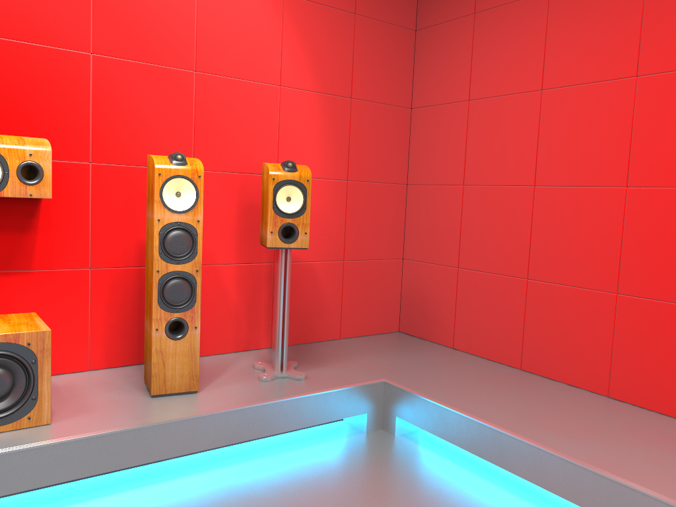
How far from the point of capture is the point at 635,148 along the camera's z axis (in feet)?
8.77

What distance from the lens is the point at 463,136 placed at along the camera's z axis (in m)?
3.51

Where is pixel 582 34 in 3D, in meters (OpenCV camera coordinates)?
(1.20, -1.07, 2.87)

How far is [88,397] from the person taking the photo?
8.13 feet

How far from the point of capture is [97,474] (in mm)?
2126

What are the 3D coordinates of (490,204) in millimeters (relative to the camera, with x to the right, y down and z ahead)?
(874, -281, 3349)

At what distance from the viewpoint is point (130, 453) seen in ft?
7.18

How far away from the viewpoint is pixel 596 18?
9.23 feet

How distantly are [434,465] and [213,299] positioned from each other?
1430 mm

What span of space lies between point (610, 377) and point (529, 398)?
1.37ft

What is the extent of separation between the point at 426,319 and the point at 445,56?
166cm

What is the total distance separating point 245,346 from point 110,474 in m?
1.12

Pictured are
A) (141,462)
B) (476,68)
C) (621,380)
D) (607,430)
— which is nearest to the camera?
(141,462)

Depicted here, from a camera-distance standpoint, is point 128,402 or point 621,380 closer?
point 128,402

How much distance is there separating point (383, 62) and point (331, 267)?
1333 millimetres

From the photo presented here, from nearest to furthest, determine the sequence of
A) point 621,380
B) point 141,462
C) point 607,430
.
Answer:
point 141,462 < point 607,430 < point 621,380

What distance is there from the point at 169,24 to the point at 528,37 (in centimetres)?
186

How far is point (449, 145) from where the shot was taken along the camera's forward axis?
360 cm

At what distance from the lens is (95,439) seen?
6.92 ft

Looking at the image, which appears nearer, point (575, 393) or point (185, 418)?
point (185, 418)

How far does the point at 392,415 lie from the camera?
113 inches

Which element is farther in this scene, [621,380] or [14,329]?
[621,380]

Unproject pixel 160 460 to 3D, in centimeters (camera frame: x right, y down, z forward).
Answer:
(-75, 87, 247)
